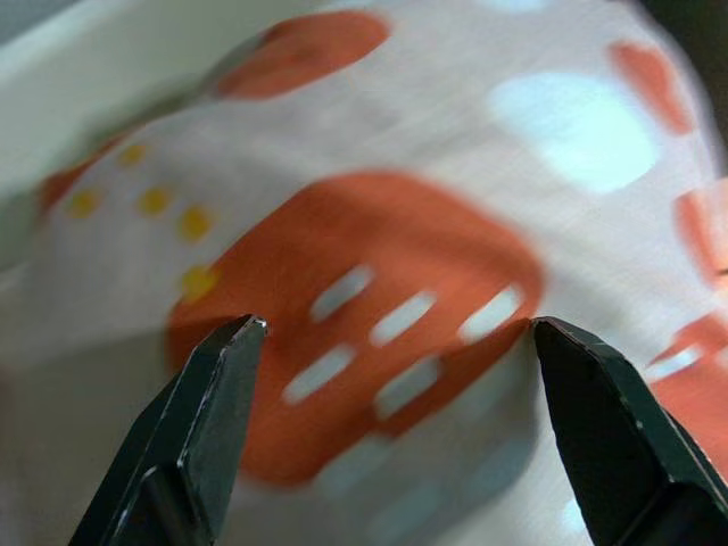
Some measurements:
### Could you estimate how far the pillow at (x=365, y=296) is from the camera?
105 millimetres.

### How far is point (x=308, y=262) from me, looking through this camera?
108 millimetres.

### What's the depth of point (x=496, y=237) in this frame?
111 millimetres.

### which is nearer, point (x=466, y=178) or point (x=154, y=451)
Point (x=154, y=451).

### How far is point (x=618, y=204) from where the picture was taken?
124 millimetres.

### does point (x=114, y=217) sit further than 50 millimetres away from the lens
Yes.

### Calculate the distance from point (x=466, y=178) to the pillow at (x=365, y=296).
40 millimetres.

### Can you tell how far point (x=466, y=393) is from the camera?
107 millimetres.

